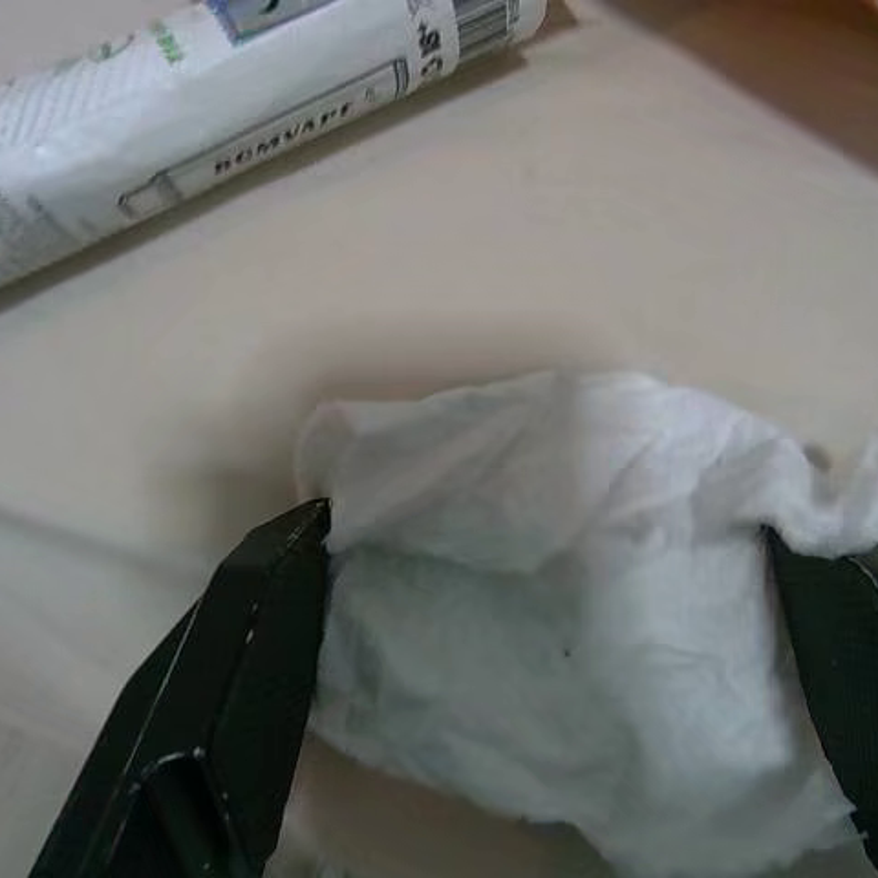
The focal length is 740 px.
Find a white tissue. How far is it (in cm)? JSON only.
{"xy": [555, 644], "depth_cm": 8.7}
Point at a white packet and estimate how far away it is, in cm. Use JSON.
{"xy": [63, 156], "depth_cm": 10.0}
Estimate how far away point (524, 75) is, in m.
0.123
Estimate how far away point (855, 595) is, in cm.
7.6
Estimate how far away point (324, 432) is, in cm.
9.4
